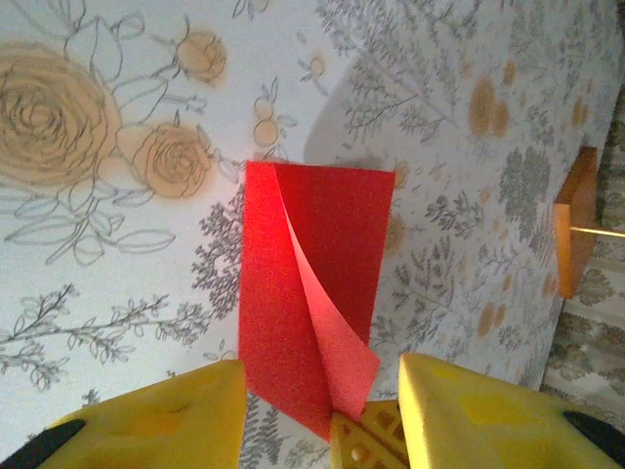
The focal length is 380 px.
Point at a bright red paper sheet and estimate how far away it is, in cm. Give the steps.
Position in the image: (315, 220)
Opposite edges: (301, 423), (320, 167)
Size in pixels = √((320 − 301)² + (423 − 167)²) = 257 px
Actual size ≈ 14.0 cm
Depth = focal length × actual size / size in pixels = 380 × 14.0 / 257 = 20.7 cm
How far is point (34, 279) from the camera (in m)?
0.12
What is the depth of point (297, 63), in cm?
16.8
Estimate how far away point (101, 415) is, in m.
0.07
